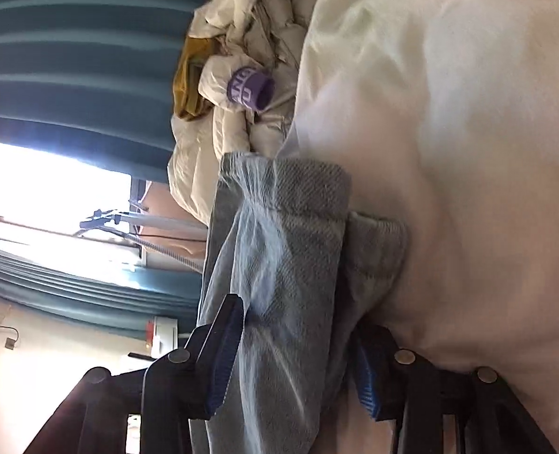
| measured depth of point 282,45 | 0.490 metres. |
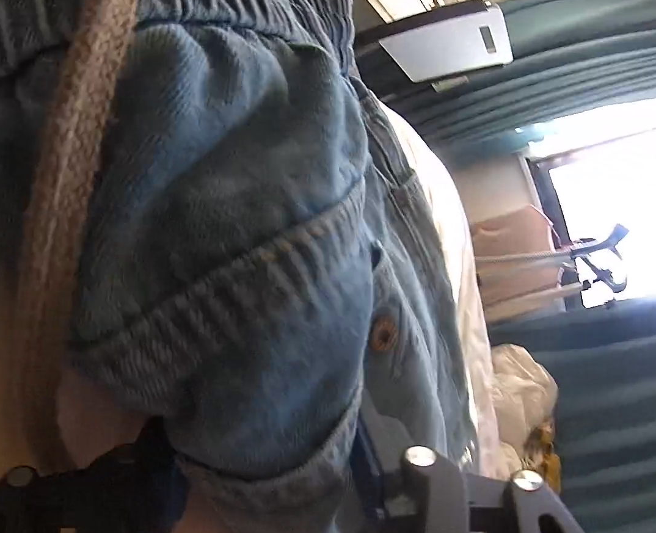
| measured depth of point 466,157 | 1.468 metres. |
